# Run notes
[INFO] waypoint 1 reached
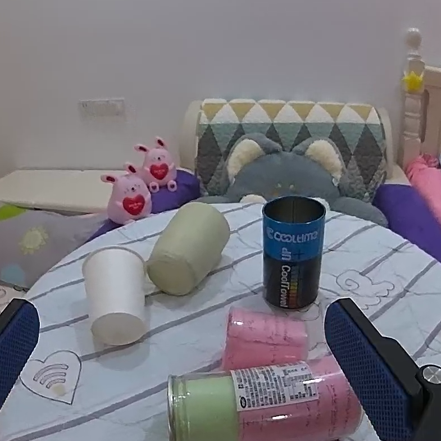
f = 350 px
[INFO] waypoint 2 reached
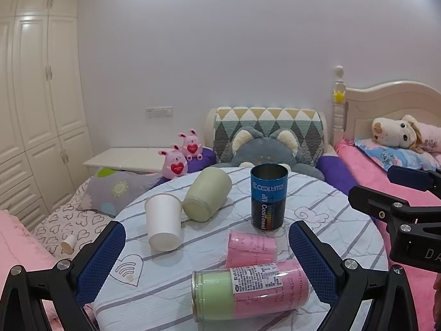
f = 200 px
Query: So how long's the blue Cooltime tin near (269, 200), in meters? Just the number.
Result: 0.122
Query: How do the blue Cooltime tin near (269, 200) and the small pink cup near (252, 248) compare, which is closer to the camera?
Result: small pink cup
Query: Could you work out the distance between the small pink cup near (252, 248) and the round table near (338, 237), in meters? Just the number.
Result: 0.188
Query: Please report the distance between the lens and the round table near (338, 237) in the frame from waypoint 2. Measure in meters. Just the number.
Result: 0.282
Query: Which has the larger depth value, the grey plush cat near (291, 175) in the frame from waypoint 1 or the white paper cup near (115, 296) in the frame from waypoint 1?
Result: grey plush cat
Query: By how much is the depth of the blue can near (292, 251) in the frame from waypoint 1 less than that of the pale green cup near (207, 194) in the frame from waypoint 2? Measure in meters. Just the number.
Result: 0.053
